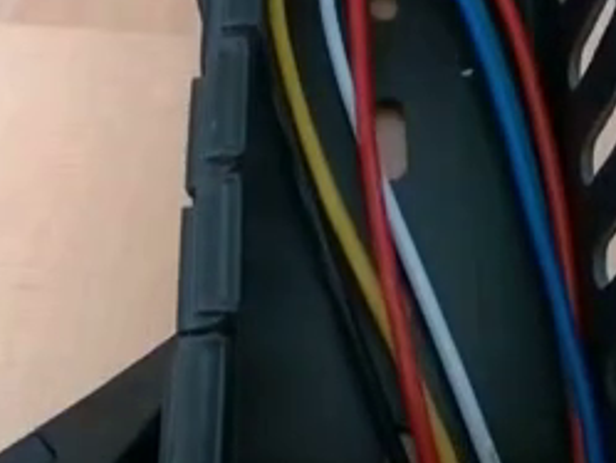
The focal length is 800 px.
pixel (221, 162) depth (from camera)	76 mm
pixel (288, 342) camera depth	99 mm
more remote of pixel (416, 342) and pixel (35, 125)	Pixel (35, 125)
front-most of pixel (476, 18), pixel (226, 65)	Pixel (226, 65)
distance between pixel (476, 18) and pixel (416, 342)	44 mm
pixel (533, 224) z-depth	98 mm
